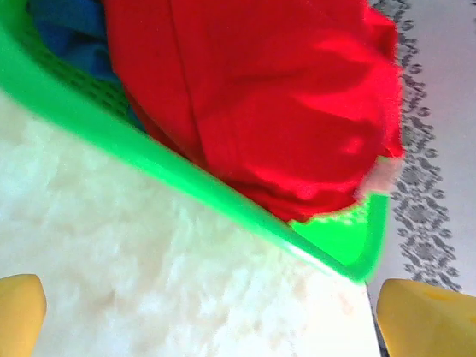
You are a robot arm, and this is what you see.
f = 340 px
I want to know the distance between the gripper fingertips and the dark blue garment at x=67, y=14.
6.6 in

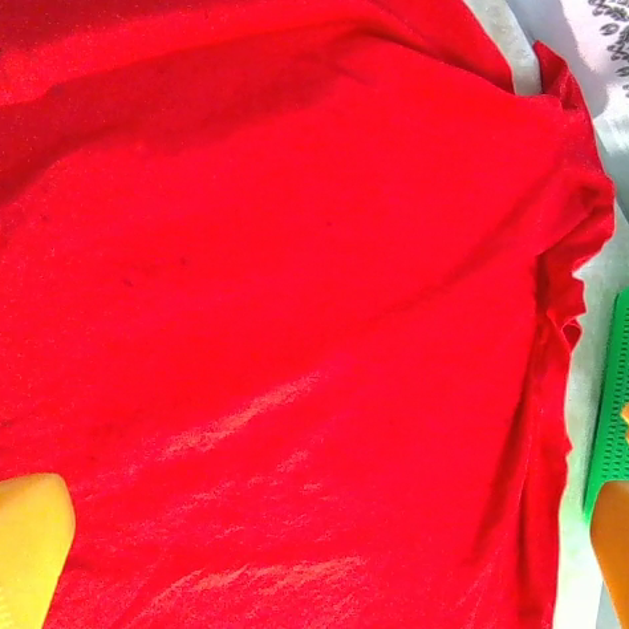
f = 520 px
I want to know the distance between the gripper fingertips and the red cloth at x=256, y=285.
6.0 in

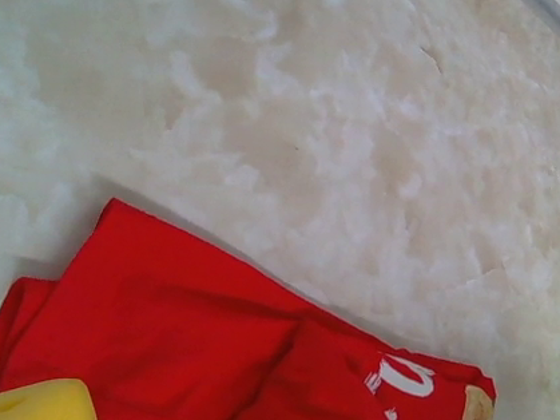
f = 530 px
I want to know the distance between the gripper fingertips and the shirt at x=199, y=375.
7.1 in

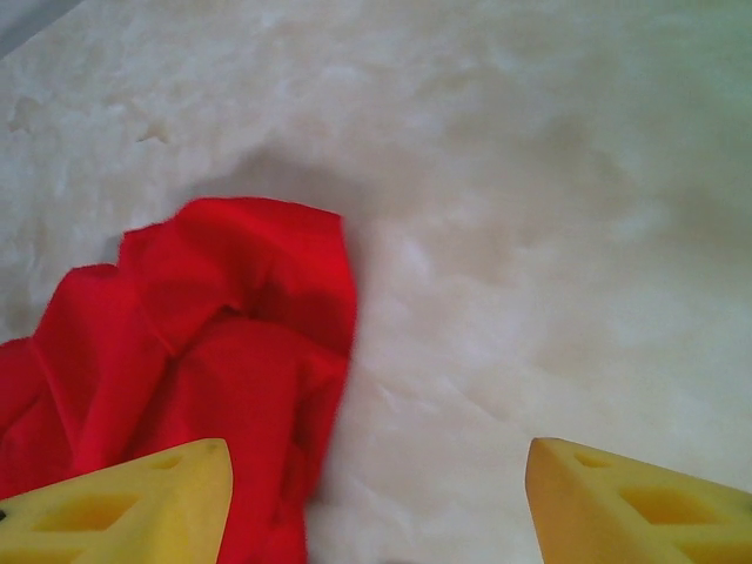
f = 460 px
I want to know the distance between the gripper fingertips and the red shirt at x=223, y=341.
4.5 in

